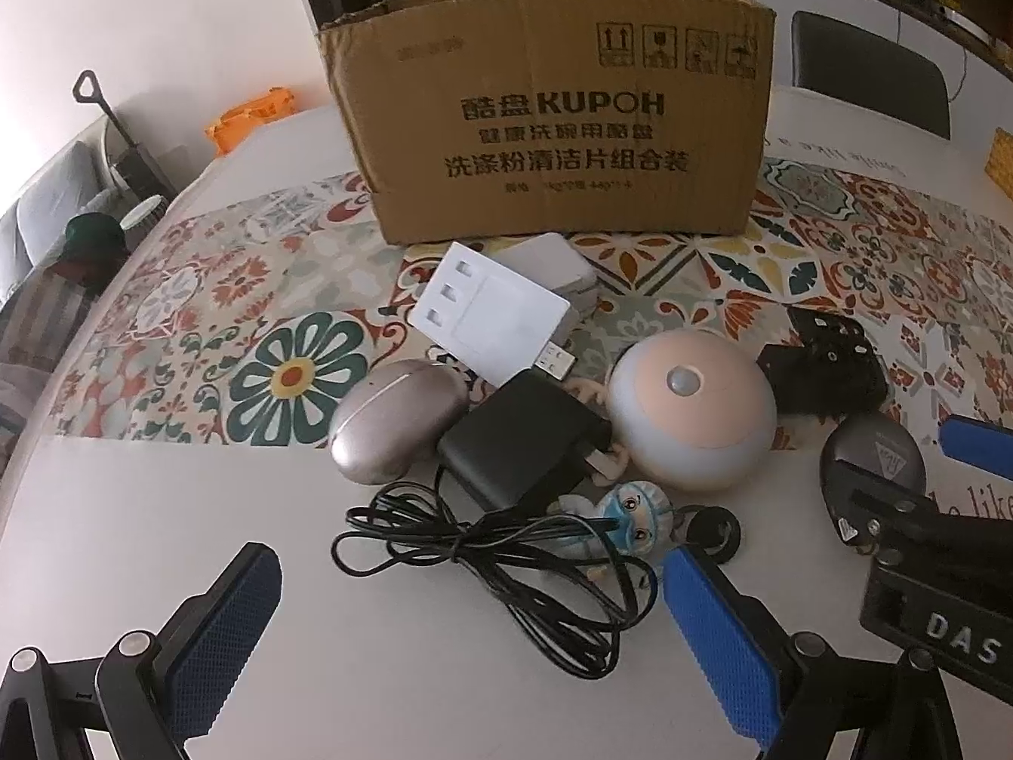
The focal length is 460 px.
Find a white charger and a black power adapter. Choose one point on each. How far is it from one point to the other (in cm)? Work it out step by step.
White charger: at (500, 322), depth ≈ 20.3 cm
Black power adapter: at (521, 448), depth ≈ 16.3 cm
Difference in the image plane ≈ 5.3 cm
Depth difference = 20.3 - 16.3 = 4.0 cm
Total distance = sqrt(difference in the image plane^2 + depth difference^2) = sqrt(5.3^2 + 4.0^2) = 6.6 cm
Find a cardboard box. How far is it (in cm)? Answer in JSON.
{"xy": [592, 104], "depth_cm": 18.5}
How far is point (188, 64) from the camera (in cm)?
113.9
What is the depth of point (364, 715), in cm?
14.4
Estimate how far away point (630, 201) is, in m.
0.233
